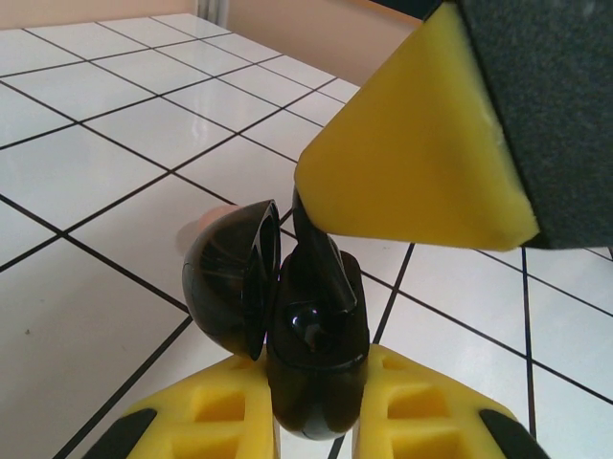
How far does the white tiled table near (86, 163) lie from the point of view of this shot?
11.4 inches
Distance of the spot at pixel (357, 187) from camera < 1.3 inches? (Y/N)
N
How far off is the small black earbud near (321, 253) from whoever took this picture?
3.1 inches
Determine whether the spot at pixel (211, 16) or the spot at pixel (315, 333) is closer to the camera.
the spot at pixel (315, 333)
